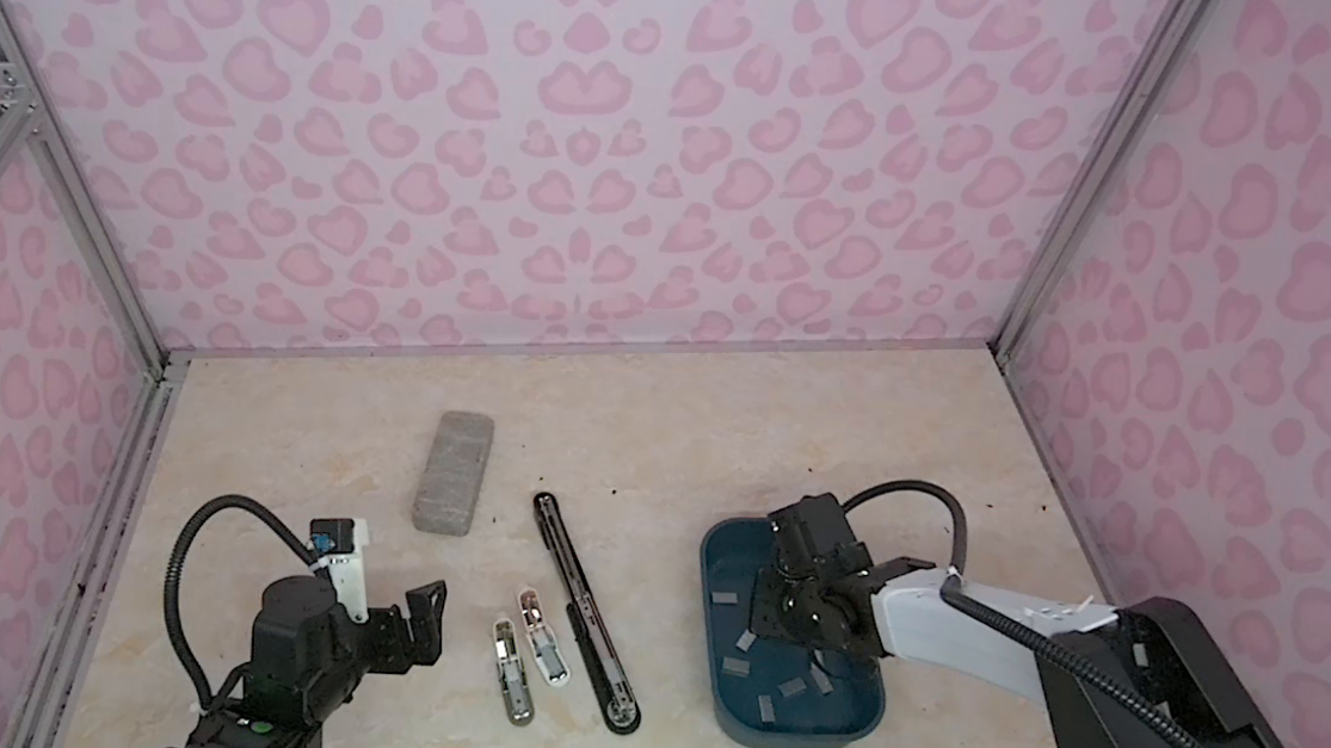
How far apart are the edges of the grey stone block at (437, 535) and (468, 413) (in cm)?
17.2
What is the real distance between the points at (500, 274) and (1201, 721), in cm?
87.7
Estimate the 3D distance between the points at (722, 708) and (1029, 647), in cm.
41.1
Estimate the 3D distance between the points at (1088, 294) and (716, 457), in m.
0.503
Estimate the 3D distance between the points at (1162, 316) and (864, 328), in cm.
35.3
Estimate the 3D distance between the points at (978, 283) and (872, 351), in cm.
16.0
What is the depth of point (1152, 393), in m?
1.011
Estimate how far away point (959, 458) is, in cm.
112.2
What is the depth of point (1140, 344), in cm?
101.4
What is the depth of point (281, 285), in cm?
118.9
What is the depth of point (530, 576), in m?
1.013
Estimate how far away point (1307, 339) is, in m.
0.799
